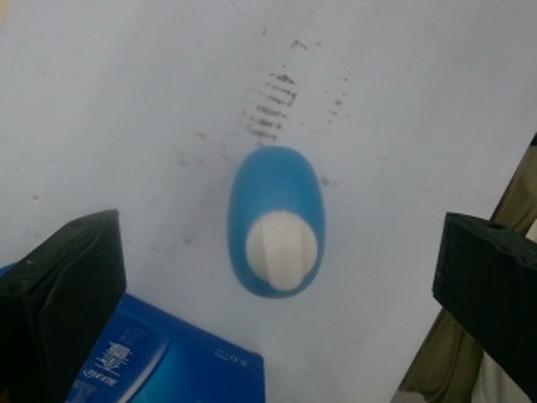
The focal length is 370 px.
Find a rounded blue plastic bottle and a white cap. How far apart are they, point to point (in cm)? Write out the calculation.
Rounded blue plastic bottle: pixel (277, 222), depth: about 16.6 cm
White cap: pixel (282, 245), depth: about 15.9 cm
Offset across the image: about 1.0 cm
Depth offset = 16.6 - 15.9 = 0.7 cm
Straight-line distance = sqrt(offset across the image^2 + depth offset^2) = sqrt(1.0^2 + 0.7^2) = 1.2 cm
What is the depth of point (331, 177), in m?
0.350
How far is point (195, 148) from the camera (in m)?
0.349
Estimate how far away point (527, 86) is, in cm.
34.0
